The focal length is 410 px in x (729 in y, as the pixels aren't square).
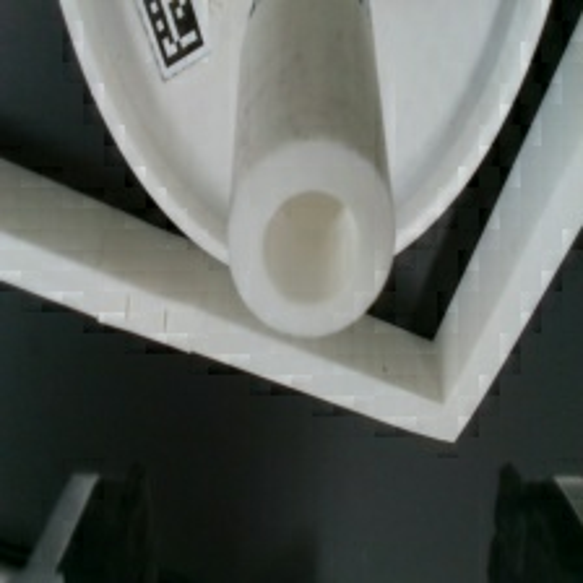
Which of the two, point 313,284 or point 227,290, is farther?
point 227,290

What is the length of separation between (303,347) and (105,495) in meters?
0.163

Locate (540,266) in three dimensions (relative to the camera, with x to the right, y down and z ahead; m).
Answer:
(0.121, -0.006, 0.205)

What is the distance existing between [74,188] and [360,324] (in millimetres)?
169

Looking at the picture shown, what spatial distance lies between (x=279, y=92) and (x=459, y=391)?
0.189 meters

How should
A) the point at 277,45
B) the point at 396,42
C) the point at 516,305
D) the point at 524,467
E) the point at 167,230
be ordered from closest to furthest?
the point at 277,45 → the point at 396,42 → the point at 516,305 → the point at 167,230 → the point at 524,467

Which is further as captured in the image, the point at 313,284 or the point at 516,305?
the point at 516,305

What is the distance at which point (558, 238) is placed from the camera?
0.648ft

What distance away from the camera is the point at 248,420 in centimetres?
30.7

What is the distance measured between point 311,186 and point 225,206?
0.445 feet

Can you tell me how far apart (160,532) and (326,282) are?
0.316 meters

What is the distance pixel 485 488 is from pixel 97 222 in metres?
0.309

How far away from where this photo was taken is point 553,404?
0.296 metres

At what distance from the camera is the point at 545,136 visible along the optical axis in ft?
0.650

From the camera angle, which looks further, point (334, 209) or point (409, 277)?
point (409, 277)

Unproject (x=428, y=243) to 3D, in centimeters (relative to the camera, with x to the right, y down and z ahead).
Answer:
(7.6, -1.4, 23.8)

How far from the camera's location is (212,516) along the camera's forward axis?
1.188ft

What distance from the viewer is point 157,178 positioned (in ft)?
0.666

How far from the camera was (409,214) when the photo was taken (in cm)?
21.5

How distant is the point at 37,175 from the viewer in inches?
8.71

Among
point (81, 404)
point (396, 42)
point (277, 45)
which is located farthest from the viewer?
point (81, 404)

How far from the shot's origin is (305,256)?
117 mm

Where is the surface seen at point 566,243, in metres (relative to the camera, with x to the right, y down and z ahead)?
(0.130, -0.012, 0.198)
